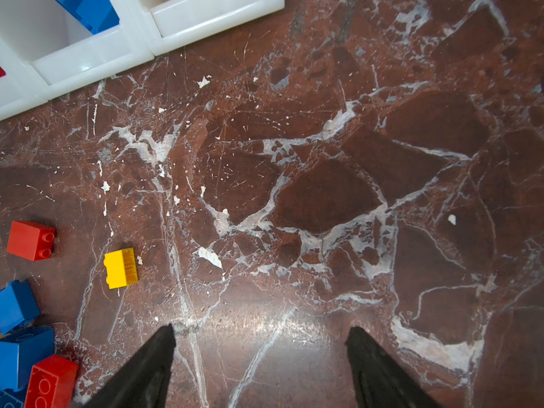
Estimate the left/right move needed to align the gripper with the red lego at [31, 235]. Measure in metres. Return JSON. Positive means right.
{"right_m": -0.230}
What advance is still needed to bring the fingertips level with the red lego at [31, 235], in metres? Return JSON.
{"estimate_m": 0.138}
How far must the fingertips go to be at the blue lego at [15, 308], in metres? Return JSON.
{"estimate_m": 0.287}
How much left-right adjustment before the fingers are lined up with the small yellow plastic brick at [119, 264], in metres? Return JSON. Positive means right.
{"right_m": -0.127}
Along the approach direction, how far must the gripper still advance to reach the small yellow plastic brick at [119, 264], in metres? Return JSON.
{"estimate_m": 0.108}
